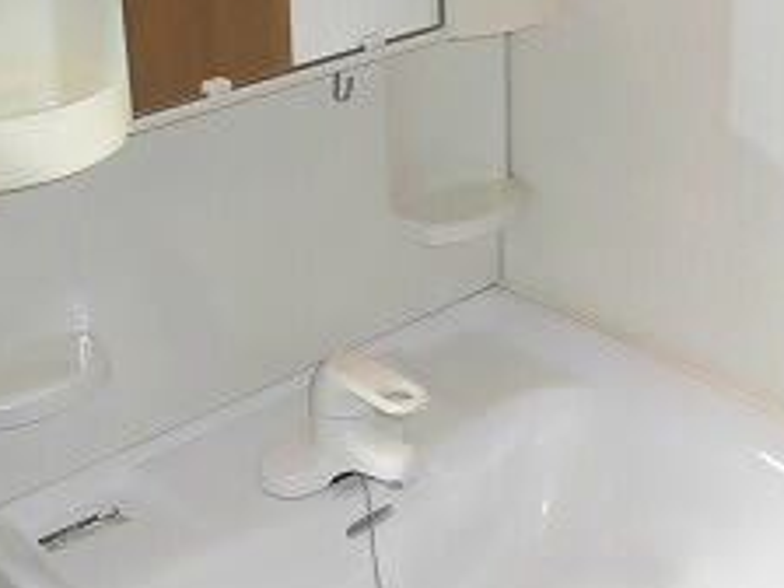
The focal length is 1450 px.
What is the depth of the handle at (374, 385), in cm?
118.1
